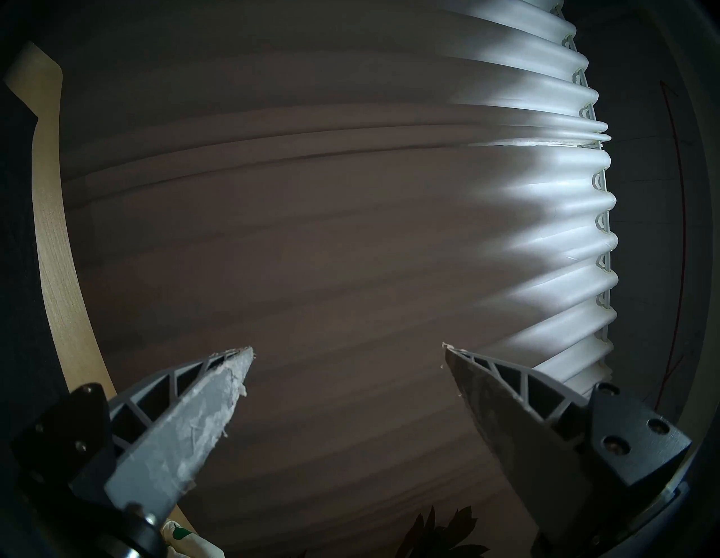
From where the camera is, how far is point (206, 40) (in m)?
0.671

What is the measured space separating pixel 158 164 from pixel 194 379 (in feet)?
2.865

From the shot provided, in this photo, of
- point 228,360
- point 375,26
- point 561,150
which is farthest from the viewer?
point 561,150

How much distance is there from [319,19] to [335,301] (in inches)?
36.73

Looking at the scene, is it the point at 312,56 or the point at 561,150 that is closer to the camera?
the point at 312,56

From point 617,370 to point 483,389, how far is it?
2210 millimetres

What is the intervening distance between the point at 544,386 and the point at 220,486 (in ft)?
4.019

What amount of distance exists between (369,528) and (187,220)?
148.6 centimetres

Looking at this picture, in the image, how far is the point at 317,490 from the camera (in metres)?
0.983

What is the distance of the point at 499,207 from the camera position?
1.097m

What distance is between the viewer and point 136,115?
0.657 metres

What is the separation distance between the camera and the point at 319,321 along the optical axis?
930mm

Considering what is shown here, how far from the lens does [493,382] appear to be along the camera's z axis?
0.267ft

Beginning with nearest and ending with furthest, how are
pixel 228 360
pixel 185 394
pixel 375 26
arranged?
pixel 185 394 < pixel 228 360 < pixel 375 26

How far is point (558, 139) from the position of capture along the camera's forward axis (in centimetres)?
112.0

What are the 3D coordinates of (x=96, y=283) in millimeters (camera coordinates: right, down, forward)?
(-775, 20, 705)

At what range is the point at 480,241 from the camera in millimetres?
1091

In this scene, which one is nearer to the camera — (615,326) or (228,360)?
(228,360)

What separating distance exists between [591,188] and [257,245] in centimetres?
170.2

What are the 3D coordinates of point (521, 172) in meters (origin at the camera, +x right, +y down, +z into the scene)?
(0.726, -0.453, 1.105)

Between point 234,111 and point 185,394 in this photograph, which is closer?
point 185,394

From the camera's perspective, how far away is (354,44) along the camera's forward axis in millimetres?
802

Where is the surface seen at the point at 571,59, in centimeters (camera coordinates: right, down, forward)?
(114.5, -114.4, 109.1)
